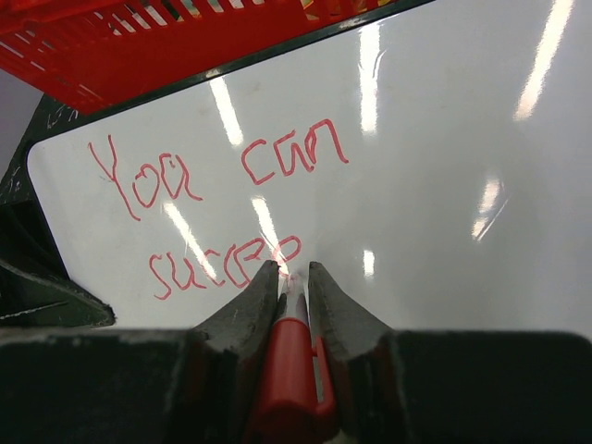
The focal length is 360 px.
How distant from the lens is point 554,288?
17.4 cm

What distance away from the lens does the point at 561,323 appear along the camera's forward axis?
0.580 ft

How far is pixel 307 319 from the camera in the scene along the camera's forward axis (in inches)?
4.30

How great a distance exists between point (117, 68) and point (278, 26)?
0.170 meters

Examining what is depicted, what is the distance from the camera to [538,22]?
0.155 m

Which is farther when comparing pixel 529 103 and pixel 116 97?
pixel 116 97

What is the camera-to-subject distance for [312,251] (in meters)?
0.211

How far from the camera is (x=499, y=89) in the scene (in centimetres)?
16.5

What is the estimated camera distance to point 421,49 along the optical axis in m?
0.171

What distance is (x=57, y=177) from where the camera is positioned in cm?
25.2

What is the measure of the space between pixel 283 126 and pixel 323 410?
16.2cm

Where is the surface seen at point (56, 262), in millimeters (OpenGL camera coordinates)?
(-185, -28, -273)

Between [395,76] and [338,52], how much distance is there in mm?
32

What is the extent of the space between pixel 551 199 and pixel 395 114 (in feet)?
0.274

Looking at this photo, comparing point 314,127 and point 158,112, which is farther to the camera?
point 158,112

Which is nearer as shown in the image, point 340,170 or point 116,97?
point 340,170

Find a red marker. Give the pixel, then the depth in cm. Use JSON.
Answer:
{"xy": [289, 370], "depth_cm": 7.2}

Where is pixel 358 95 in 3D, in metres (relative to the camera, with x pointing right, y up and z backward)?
(0.030, 0.066, -0.185)
